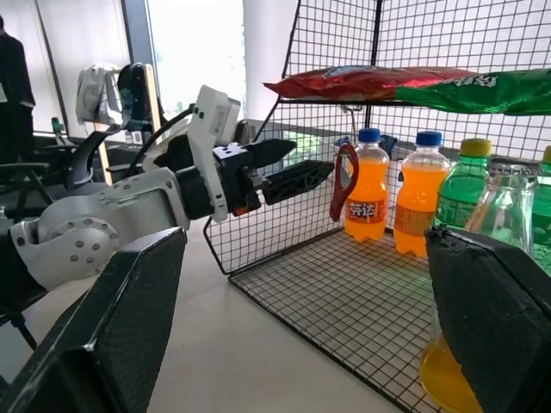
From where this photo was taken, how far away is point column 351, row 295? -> About 369mm
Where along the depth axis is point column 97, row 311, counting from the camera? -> About 60mm
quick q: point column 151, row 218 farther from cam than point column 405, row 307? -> No
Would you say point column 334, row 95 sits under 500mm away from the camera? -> Yes
